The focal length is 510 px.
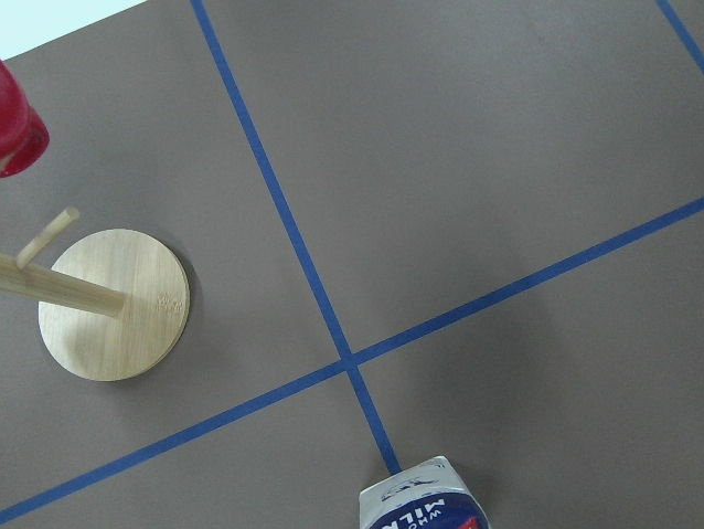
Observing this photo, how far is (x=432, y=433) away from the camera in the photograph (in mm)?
409

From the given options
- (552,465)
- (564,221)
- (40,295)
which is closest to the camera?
(40,295)

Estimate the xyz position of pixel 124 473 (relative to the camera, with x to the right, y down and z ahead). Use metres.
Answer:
(-0.184, 0.169, 0.413)

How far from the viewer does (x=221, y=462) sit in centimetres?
41.2

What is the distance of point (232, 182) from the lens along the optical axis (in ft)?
1.508

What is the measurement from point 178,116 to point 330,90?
143mm

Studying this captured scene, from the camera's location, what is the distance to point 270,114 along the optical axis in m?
0.472

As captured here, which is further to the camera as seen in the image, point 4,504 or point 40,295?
point 4,504

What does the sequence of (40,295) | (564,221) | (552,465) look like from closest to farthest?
1. (40,295)
2. (552,465)
3. (564,221)

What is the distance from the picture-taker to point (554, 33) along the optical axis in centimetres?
47.5

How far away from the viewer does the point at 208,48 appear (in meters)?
0.489

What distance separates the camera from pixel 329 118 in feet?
1.535

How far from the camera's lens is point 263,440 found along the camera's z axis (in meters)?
0.414

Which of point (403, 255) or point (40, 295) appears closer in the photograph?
point (40, 295)

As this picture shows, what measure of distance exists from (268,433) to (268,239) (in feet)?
0.532

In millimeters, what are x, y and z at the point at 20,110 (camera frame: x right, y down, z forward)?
(-124, -57, 192)

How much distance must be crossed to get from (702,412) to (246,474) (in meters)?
0.364

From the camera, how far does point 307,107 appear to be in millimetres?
471

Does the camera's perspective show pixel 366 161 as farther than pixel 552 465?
Yes

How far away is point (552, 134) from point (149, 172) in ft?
1.188

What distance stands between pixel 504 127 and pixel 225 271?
27.7cm

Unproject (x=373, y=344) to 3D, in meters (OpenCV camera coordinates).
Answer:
(0.018, 0.066, 0.425)

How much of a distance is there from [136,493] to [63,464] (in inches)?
2.61
